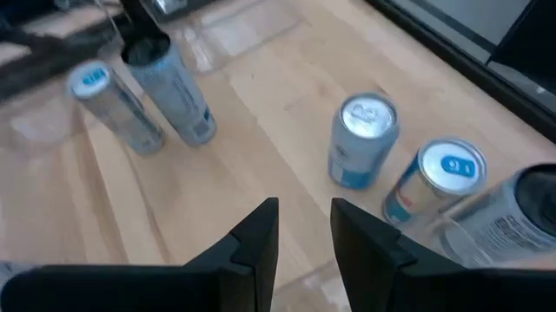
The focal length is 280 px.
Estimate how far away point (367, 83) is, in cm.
43.5
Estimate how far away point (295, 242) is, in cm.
33.6
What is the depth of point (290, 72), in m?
0.462
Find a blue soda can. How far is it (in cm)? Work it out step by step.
Location: (366, 126)
Edges: (332, 125), (387, 154)
Size in pixels = √((387 − 332)² + (154 − 125)²) = 62 px
Real size ≈ 6.2 cm
Depth = focal length × real size / size in pixels = 280 × 6.2 / 62 = 28.0 cm
